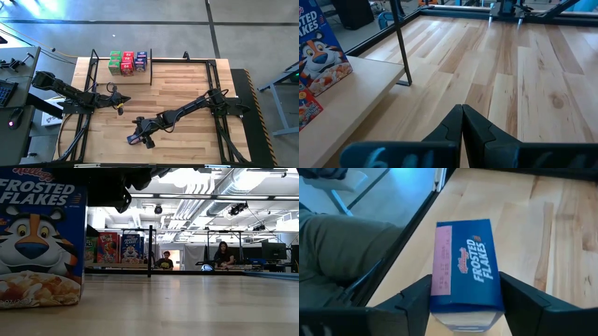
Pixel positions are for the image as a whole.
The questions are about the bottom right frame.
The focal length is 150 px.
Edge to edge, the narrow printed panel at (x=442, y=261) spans 1.1 cm.
